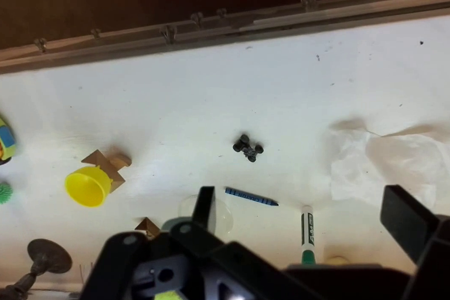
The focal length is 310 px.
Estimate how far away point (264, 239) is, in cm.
53.4
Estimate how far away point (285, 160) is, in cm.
45.1
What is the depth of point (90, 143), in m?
0.492
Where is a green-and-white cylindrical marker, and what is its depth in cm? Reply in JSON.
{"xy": [307, 221], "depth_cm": 44.9}
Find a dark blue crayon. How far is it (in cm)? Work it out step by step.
Location: (256, 198)
Endpoints: (225, 189), (278, 204)
Size in the image = sqrt((278 - 225)^2 + (204 - 189)^2) = 55 px
True size: about 8.6 cm
Distance = focal length * true size / size in the image = 310 * 8.6 / 55 = 48.5 cm
